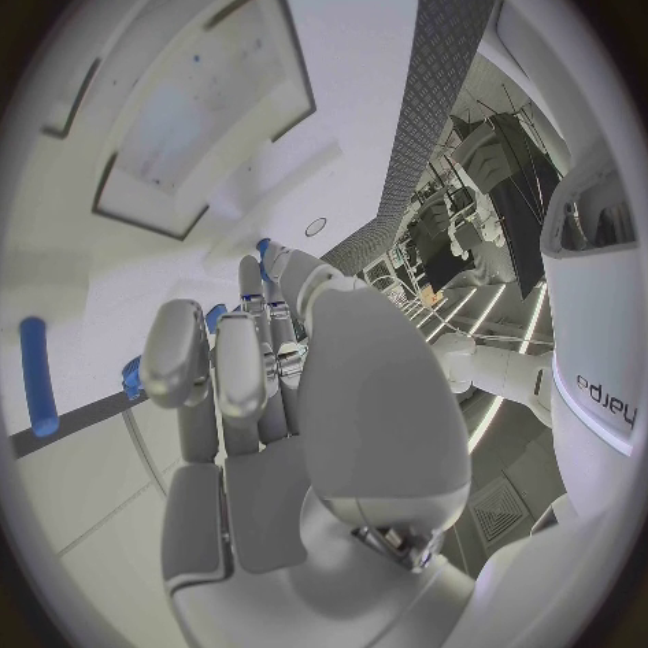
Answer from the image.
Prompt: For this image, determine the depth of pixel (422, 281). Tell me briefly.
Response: Estimated at 282.4 cm.

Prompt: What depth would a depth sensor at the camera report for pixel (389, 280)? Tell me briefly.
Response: Its depth is about 233.7 cm.

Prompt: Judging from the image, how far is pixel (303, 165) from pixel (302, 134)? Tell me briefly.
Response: ~1.8 cm

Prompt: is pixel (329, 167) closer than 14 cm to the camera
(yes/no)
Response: yes

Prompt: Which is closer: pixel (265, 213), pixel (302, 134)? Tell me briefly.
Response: Closer: pixel (302, 134)

